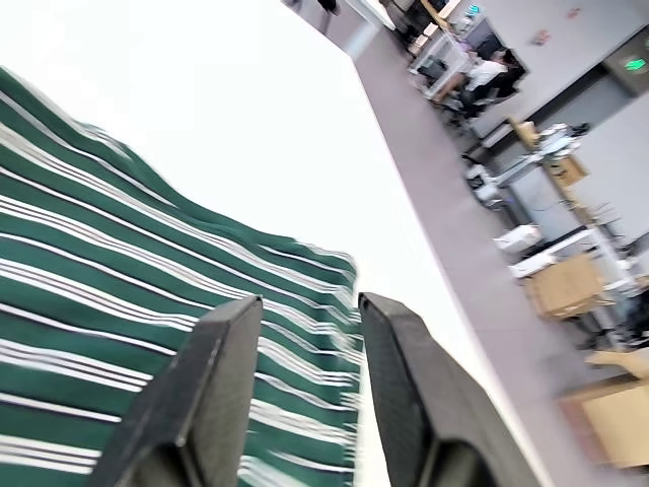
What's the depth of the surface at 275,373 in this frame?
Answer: The camera is 20 centimeters from the surface at 275,373.
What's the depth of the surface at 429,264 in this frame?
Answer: The camera is 41 centimeters from the surface at 429,264.
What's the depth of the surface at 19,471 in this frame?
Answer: The camera is 12 centimeters from the surface at 19,471.
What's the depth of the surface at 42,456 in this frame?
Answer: The camera is 12 centimeters from the surface at 42,456.
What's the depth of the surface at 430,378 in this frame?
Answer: The camera is 6 centimeters from the surface at 430,378.
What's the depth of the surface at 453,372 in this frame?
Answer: The camera is 6 centimeters from the surface at 453,372.
